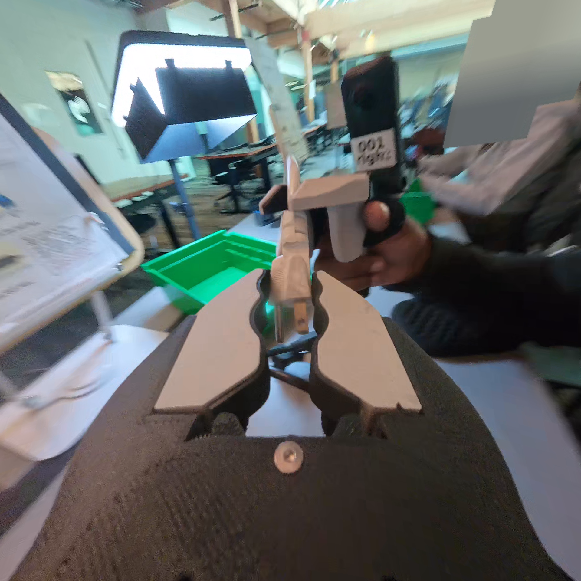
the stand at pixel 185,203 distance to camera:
715 millimetres
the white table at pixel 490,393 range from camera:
316 millimetres
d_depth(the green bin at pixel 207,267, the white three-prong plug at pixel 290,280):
504 millimetres
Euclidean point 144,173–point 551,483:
6207 millimetres
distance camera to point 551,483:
240 millimetres
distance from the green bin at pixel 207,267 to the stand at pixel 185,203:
236 millimetres
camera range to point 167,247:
2706 millimetres
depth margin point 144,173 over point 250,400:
4839 millimetres
